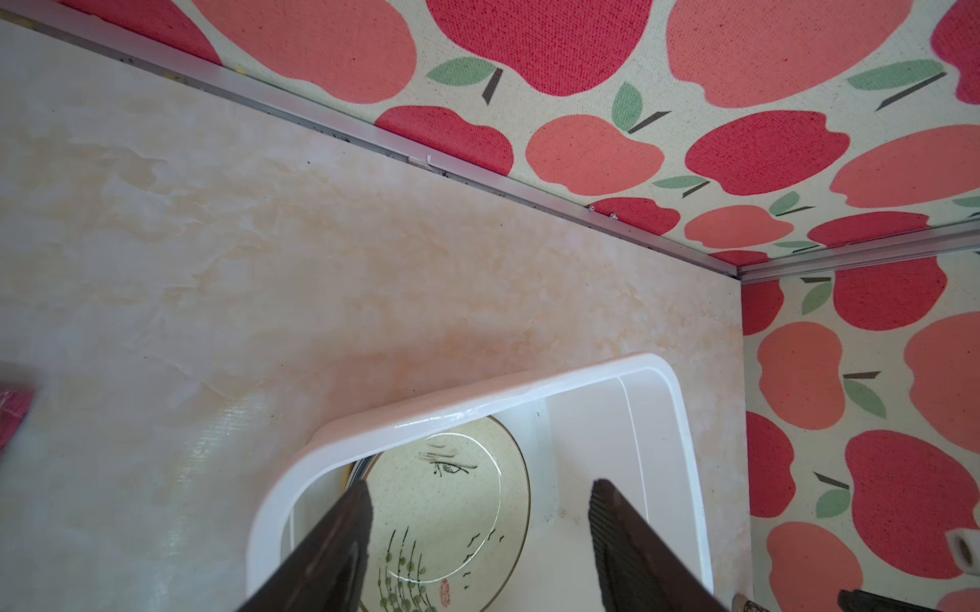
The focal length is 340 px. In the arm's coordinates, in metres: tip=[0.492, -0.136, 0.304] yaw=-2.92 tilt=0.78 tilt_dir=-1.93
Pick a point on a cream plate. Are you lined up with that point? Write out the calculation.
Cream plate: pixel (416, 575)
Where the gripper would land if lowered straight down: (391, 427)
Error right in the image ≈ 0.062 m
Error up in the image ≈ -0.151 m
Image right, in the arm's axes = (cos(yaw), sin(yaw)) = (cos(-2.92), sin(-2.92)) = (-0.976, -0.220)
Image up, in the arm's axes = (-sin(yaw), cos(yaw)) = (0.220, -0.976)
Move = error right × image right + error up × image up = 0.062 × (-0.976, -0.220) + (-0.151) × (0.220, -0.976) = (-0.094, 0.134) m
Target = tip + move = (0.492, -0.136) + (-0.094, 0.134) = (0.398, -0.002) m
Length of the move = √((-0.094)² + 0.134²) = 0.164 m
Lined up (within 0.02 m)? 0.164 ≥ 0.02, so no
